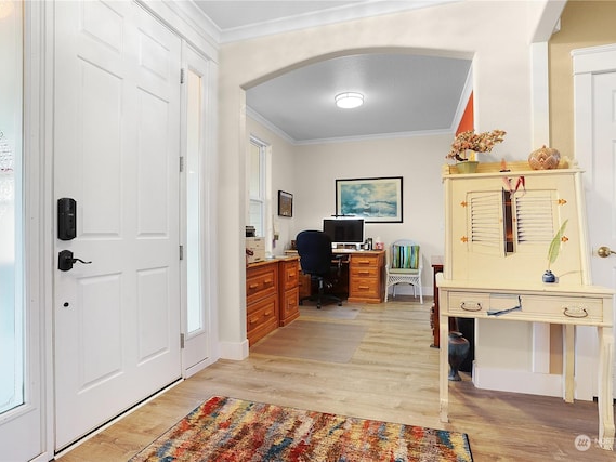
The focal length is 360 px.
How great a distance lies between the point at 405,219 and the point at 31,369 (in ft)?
17.2

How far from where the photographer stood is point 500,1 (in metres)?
2.33

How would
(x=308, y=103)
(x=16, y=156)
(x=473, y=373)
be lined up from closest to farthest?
1. (x=16, y=156)
2. (x=473, y=373)
3. (x=308, y=103)

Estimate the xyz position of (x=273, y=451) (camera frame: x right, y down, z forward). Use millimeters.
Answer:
(-160, 1020, 1672)

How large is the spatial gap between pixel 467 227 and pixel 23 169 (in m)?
2.23

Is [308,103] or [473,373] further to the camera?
[308,103]

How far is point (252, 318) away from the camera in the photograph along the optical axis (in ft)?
11.1

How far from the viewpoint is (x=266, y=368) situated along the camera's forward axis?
8.95 feet

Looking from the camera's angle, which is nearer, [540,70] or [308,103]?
[540,70]

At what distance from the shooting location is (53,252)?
65.7 inches

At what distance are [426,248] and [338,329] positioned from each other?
8.67 ft

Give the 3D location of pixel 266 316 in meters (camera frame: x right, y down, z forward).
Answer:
(-0.42, 0.87, 3.68)

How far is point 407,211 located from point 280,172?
85.3 inches

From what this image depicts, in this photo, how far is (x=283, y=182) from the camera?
236 inches

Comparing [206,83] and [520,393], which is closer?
[520,393]

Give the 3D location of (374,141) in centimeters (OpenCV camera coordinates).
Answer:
(110, -150, 606)

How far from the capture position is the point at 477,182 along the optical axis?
2.11 metres

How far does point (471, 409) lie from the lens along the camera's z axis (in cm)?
208

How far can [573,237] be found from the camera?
193 cm

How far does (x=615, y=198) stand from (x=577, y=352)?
3.11 ft

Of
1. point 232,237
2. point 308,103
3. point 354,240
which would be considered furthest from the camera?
point 354,240

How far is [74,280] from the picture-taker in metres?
1.76

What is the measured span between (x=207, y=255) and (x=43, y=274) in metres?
1.24
